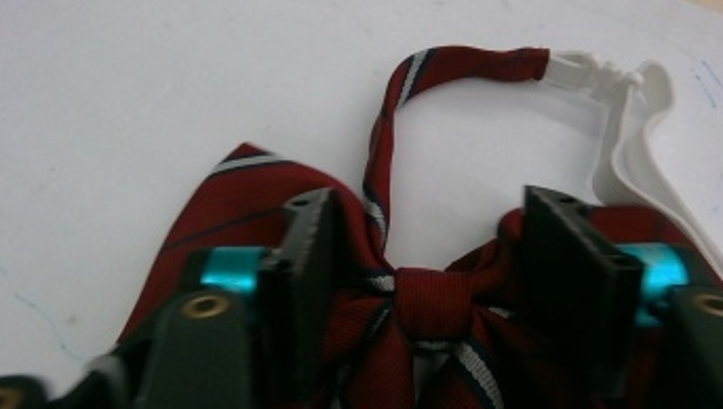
Input: Report the depth value at the spot at pixel 487,32. Roughly is fine.
Output: 154 millimetres, roughly.
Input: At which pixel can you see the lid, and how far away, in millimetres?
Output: I don't see any lid in this image.
Input: Camera-to-spot at pixel 395,195 range? Roughly is fine.
Output: Roughly 122 millimetres.
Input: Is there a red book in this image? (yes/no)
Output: No
Input: distance camera the white clip strap
Roughly is fine.
Output: 126 millimetres from the camera.
